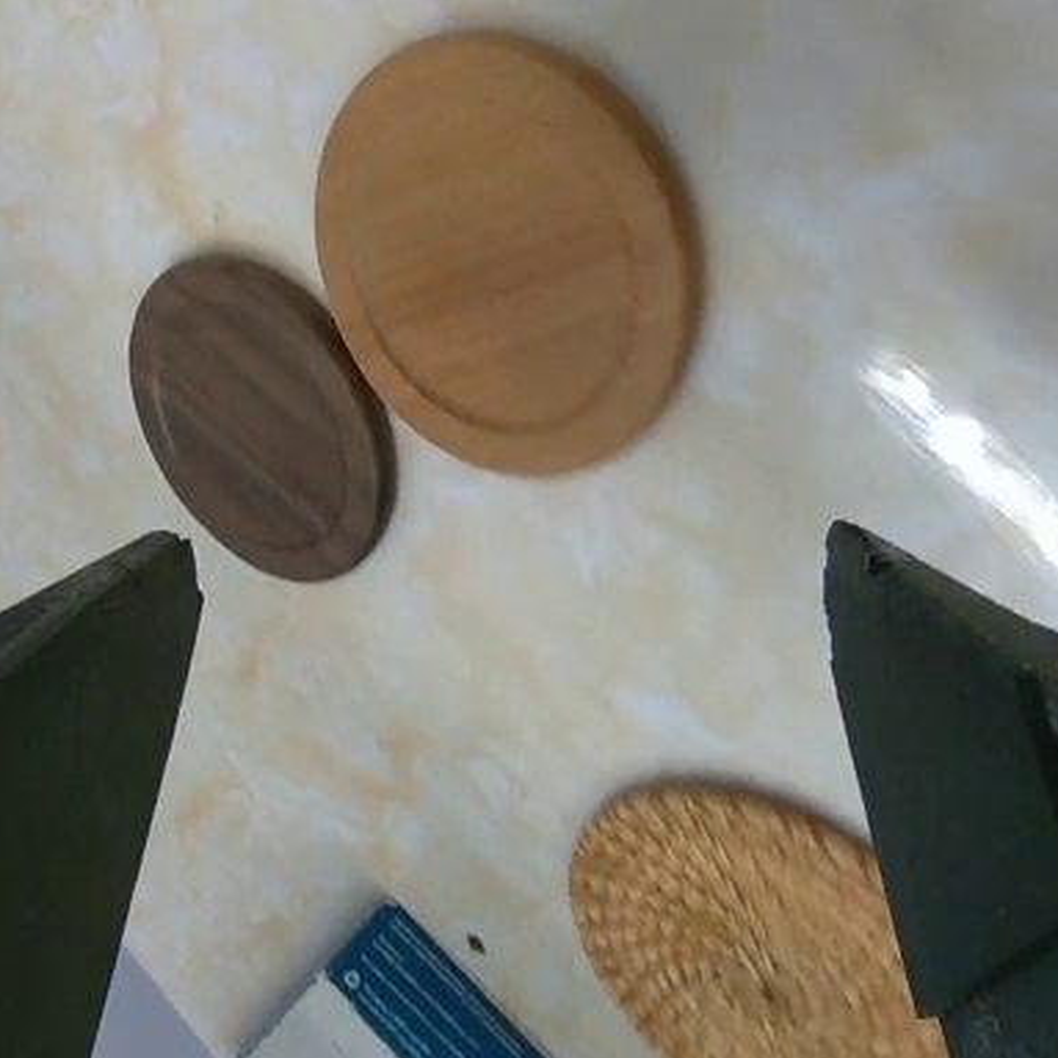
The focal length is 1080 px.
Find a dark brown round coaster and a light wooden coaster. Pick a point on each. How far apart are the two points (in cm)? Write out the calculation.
Dark brown round coaster: at (266, 429), depth ≈ 27.6 cm
Light wooden coaster: at (504, 230), depth ≈ 21.1 cm
Gap across the image ≈ 7.2 cm
Depth gap = 27.6 - 21.1 = 6.5 cm
Distance = √(gap across the image² + depth gap²) = √(7.2² + 6.5²) = 9.7 cm
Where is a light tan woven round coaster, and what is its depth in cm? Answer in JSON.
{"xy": [733, 915], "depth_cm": 24.8}
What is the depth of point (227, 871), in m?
0.399
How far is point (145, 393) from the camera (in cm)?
29.8
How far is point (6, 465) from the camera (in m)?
0.375
